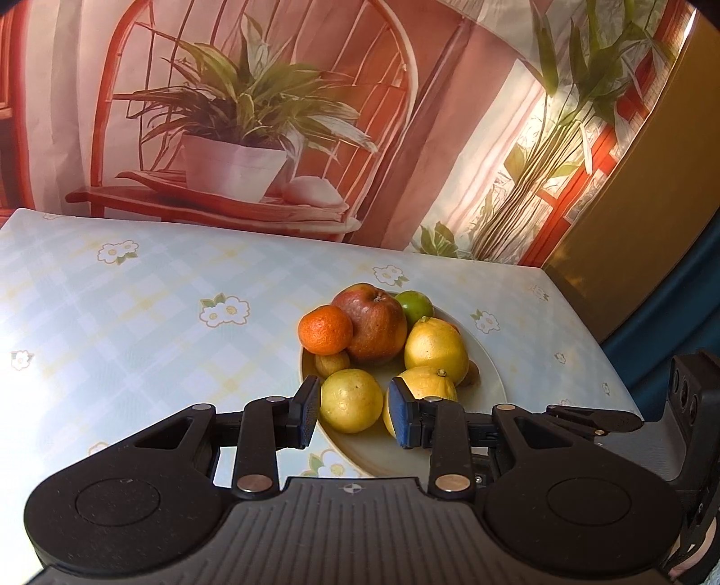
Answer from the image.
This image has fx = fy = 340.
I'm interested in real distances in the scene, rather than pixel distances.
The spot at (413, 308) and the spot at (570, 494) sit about 23.1 cm from each other.
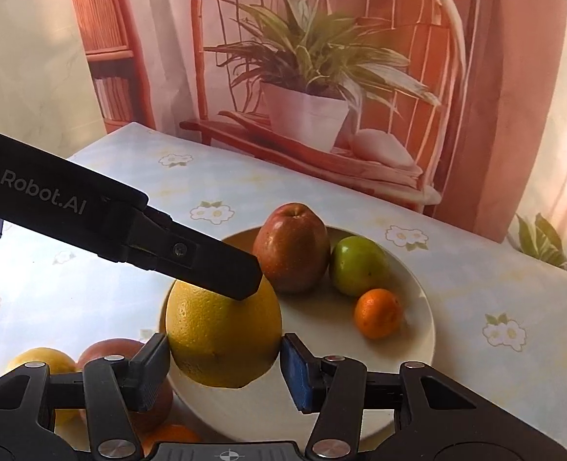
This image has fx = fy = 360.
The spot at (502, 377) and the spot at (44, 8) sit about 116.0 cm from each other.
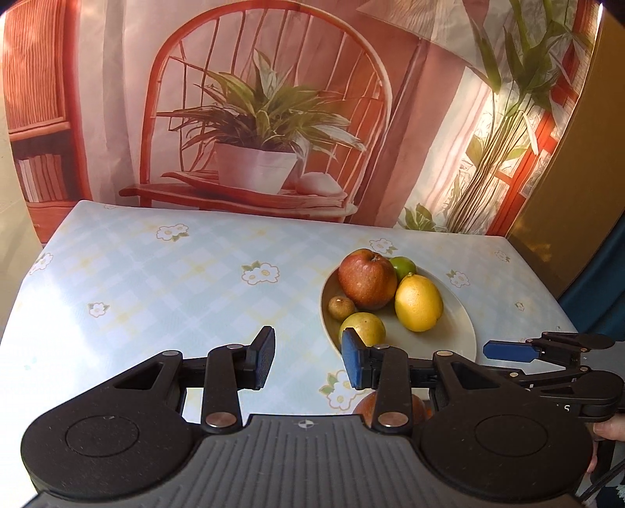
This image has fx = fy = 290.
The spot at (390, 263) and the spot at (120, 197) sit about 45.0 cm from each other.
